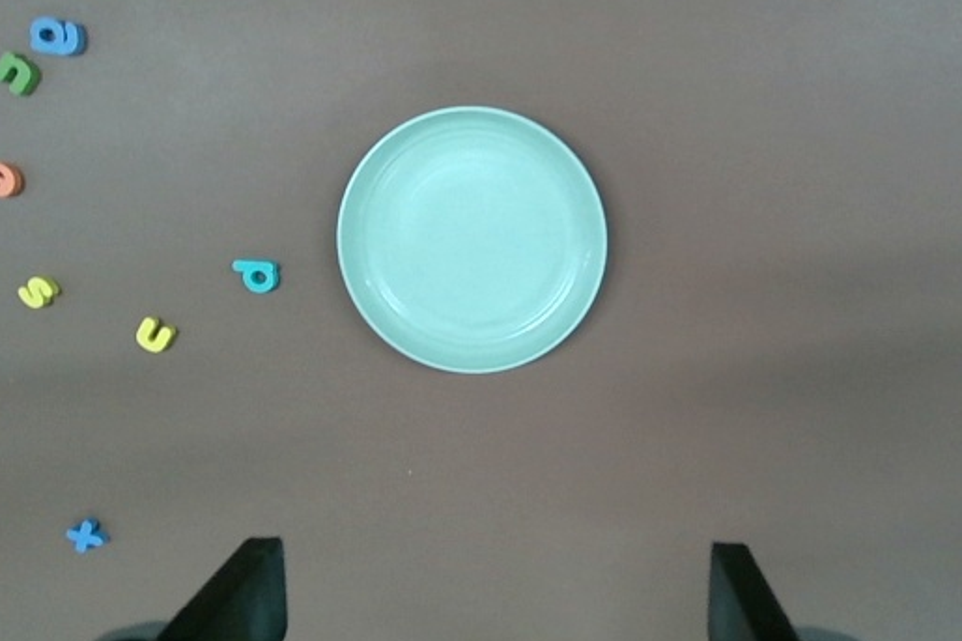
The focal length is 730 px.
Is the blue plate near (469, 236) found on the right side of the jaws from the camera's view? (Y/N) N
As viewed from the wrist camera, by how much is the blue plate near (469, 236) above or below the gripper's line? In the gripper's frame, the blue plate near (469, 236)'s up/down displacement from the approach line is 60 millimetres up.
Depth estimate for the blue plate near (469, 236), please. The photo places the blue plate near (469, 236) at a depth of 556 millimetres.
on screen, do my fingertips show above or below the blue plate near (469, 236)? The fingertips appear below the blue plate near (469, 236) in the image.
